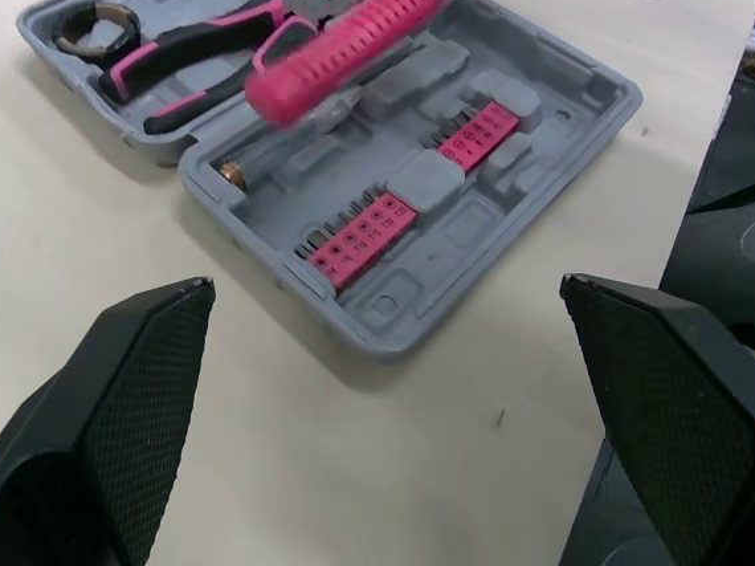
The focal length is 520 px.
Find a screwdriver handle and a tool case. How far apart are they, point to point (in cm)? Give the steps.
Screwdriver handle: pixel (293, 85), depth ≈ 17.4 cm
Tool case: pixel (478, 58), depth ≈ 27.0 cm
Offset across the image ≈ 9.8 cm
Depth offset = 27.0 − 17.4 = 9.6 cm
Total distance = √(offset across the image² + depth offset²) = √(9.8² + 9.6²) = 13.7 cm
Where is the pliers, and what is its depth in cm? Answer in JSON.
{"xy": [269, 25], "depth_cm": 26.9}
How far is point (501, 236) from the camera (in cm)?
20.0
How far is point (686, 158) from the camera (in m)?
0.253
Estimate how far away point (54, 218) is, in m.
0.221
